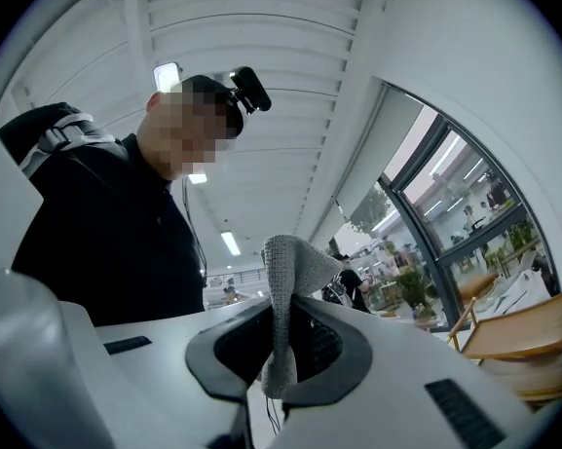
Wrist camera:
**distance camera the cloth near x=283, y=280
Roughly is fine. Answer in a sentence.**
The cloth near x=283, y=280 sits about 0.1 meters away.

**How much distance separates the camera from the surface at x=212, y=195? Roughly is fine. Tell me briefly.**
2.2 meters or so.

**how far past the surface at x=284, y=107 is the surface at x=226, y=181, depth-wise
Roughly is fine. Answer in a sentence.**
It's 0.7 meters deeper.

